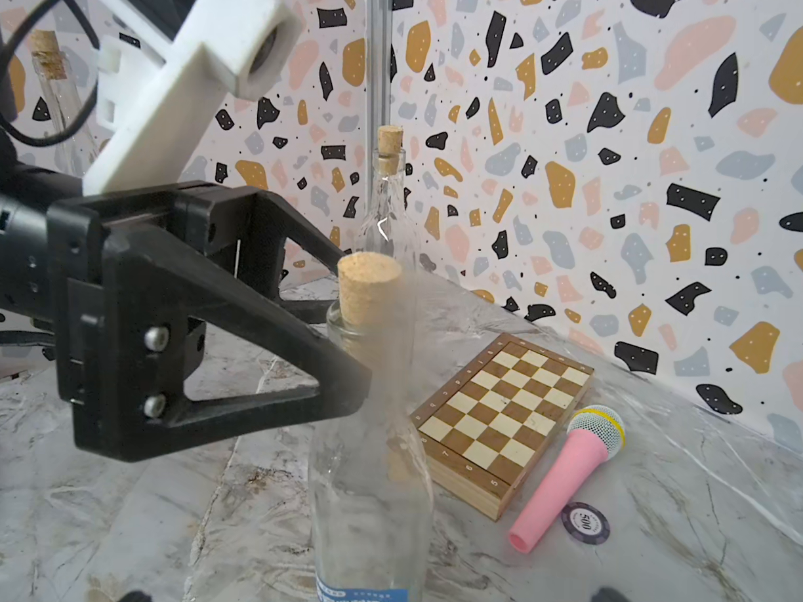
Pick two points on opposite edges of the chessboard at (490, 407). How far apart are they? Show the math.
True span ≈ 12.4 cm
Edge pixels: (451, 378), (545, 448)
Span in the image = √((545 − 451)² + (448 − 378)²) = 117 px
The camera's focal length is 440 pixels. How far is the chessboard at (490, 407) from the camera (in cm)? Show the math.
Depth = focal length × true span / span in the image = 440 × 12.4 / 117 = 46.6 cm
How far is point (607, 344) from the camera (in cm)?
62.8
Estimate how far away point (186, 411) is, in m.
0.143
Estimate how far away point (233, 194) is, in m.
0.180
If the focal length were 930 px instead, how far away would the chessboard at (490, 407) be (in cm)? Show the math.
Depth = focal length × true span / span in the image = 930 × 12.4 / 117 = 98.6 cm
